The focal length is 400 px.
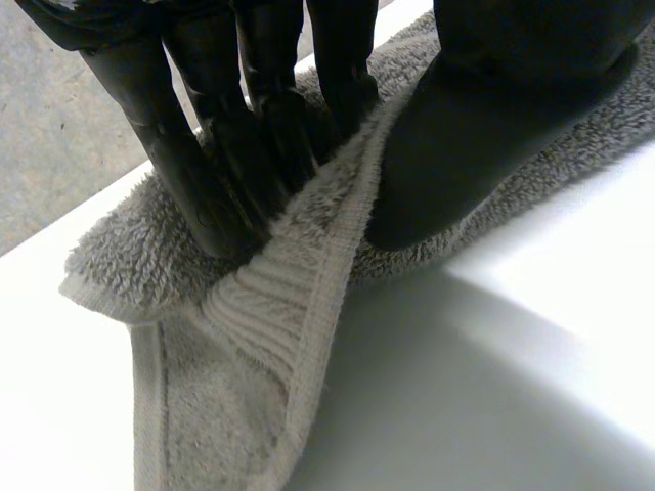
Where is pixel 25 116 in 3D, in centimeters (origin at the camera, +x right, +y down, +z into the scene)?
(-41.1, -18.0, 53.9)

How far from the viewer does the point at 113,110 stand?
587mm

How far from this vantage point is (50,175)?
0.572 m

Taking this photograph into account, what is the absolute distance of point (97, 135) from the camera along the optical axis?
1.925 ft

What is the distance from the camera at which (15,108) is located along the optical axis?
20.95 inches

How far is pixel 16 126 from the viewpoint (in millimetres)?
538

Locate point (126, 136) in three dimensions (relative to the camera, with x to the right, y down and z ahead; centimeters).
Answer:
(-30.6, -17.1, 60.5)

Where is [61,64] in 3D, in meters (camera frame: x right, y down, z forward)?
(-0.363, -0.251, 0.542)

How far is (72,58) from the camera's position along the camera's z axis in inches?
21.52

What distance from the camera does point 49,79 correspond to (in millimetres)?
540

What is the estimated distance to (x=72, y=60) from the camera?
54.7cm

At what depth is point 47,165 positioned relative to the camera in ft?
1.861
